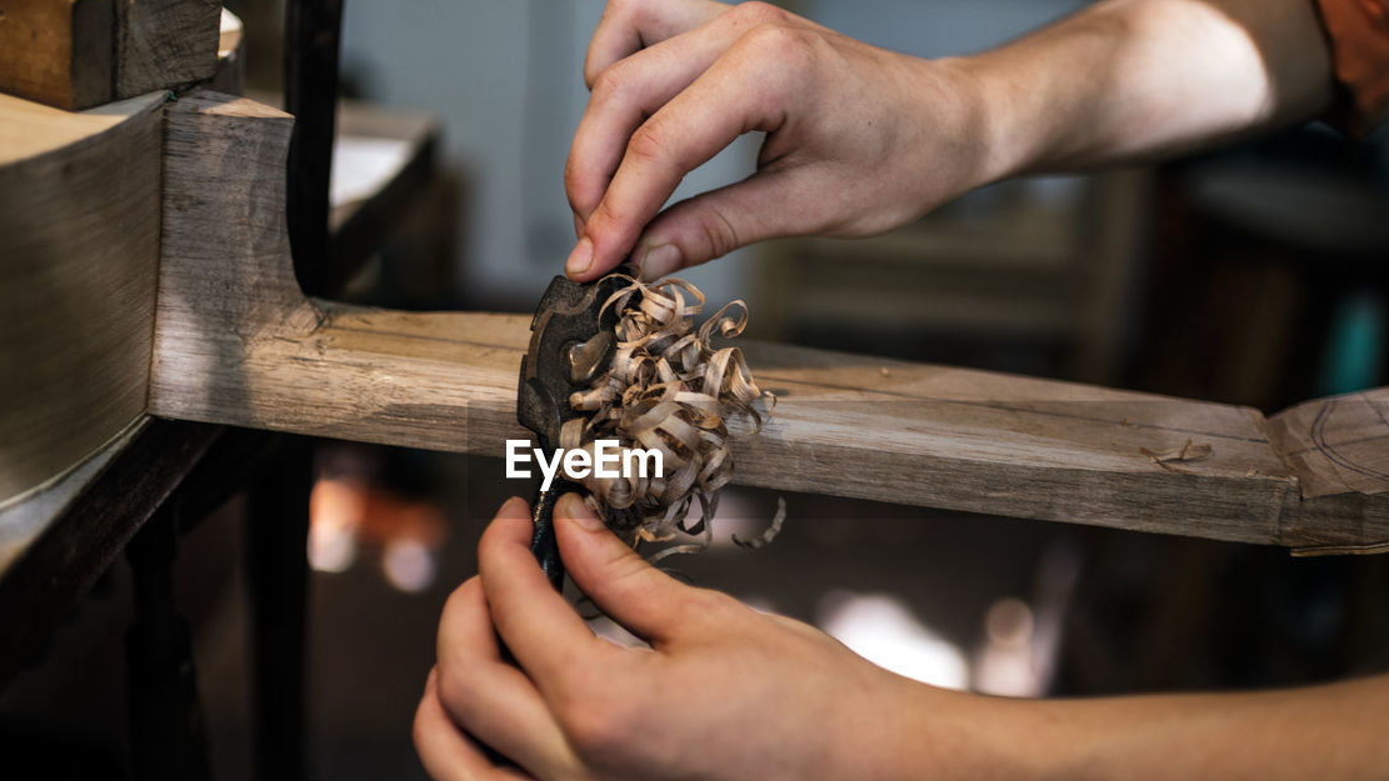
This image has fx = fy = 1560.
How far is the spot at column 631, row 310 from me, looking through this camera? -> 0.50 m
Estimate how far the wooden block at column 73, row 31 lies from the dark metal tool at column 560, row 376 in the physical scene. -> 0.17 m
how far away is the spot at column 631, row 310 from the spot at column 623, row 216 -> 0.03 m
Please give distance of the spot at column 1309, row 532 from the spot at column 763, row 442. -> 0.18 m
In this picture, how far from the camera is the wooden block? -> 0.44 m
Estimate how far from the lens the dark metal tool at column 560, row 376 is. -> 0.48 m
